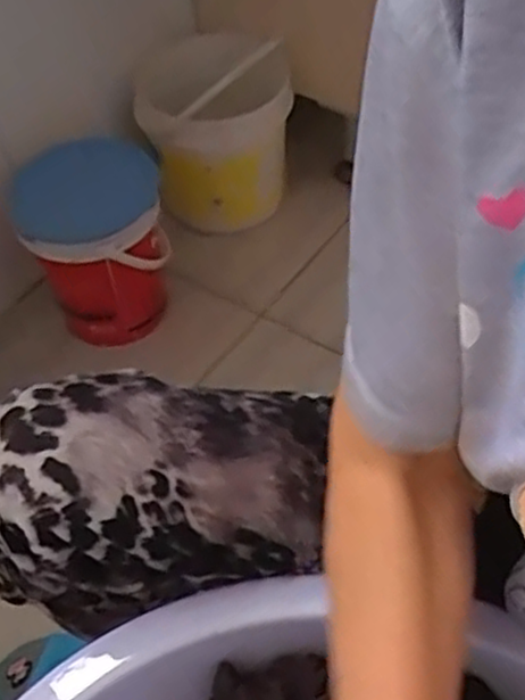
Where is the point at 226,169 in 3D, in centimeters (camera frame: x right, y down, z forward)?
(-4.9, -24.3, 112.1)

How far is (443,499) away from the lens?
369 millimetres

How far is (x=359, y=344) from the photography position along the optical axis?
351 millimetres

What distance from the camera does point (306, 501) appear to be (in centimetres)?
43.3

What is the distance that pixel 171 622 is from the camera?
0.450m

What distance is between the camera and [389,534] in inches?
13.87

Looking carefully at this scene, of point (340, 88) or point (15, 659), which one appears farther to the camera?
point (340, 88)

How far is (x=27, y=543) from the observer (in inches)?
15.96

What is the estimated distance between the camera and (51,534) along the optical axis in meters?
0.399

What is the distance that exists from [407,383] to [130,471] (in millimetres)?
152

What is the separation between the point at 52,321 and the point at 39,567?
80.1 centimetres

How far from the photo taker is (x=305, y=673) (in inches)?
17.80

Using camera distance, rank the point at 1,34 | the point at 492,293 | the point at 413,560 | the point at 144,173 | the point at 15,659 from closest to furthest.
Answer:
the point at 492,293 < the point at 413,560 < the point at 15,659 < the point at 1,34 < the point at 144,173

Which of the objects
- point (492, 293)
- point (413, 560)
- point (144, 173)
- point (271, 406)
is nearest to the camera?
point (492, 293)

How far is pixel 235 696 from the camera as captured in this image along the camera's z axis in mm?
440

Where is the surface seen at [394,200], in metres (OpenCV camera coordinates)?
(0.047, -0.053, 0.298)

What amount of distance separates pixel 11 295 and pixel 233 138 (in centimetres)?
37.0

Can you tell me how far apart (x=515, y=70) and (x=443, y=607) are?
228 millimetres

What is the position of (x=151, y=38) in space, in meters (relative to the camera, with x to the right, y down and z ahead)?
(-0.181, -0.505, 1.361)

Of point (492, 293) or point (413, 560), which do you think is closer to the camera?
point (492, 293)

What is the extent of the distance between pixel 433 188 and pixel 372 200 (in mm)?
41

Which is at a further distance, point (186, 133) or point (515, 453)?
point (186, 133)

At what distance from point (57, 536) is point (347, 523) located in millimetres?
146
